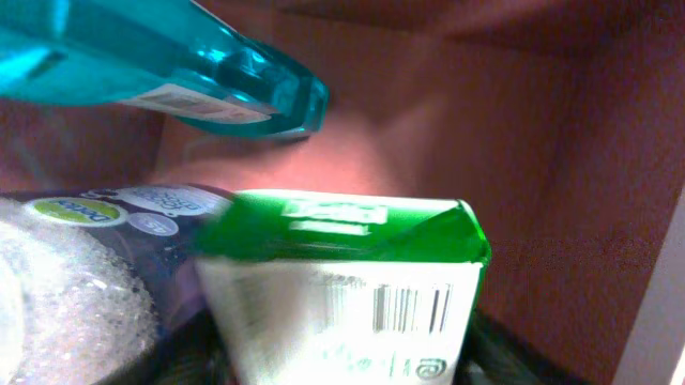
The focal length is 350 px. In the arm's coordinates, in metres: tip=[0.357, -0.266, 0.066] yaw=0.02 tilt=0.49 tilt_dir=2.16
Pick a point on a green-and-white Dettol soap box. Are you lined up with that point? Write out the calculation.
Green-and-white Dettol soap box: at (344, 274)
Where the gripper would land: (340, 316)
Error right in the image ~ 0.009 m
Error up in the image ~ 0.020 m
Image right, in the arm's axes = (cos(yaw), sin(yaw)) = (cos(0.02), sin(0.02)) = (1.000, 0.020)
Image up, in the arm's axes = (-sin(yaw), cos(yaw)) = (-0.020, 1.000)
Move = error right * image right + error up * image up = 0.009 * (1.000, 0.020) + 0.020 * (-0.020, 1.000) = (0.009, 0.020) m
Target = tip + move = (0.357, -0.266) + (0.009, 0.020) = (0.366, -0.246) m
Distance to move = sqrt(0.009**2 + 0.020**2) = 0.022 m
Lined up (within 0.02 m)? 0.022 >= 0.02, so no
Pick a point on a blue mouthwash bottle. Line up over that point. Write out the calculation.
Blue mouthwash bottle: at (146, 54)
Where the gripper would land: (340, 316)
Error right in the image ~ -0.030 m
Error up in the image ~ 0.063 m
Image right, in the arm's axes = (cos(yaw), sin(yaw)) = (cos(0.02), sin(0.02)) = (1.000, 0.020)
Image up, in the arm's axes = (-sin(yaw), cos(yaw)) = (-0.020, 1.000)
Move = error right * image right + error up * image up = -0.030 * (1.000, 0.020) + 0.063 * (-0.020, 1.000) = (-0.031, 0.062) m
Target = tip + move = (0.357, -0.266) + (-0.031, 0.062) = (0.326, -0.204) m
Distance to move = sqrt((-0.031)**2 + 0.062**2) = 0.069 m
Lined up to begin with (within 0.02 m)? 0.069 >= 0.02, so no
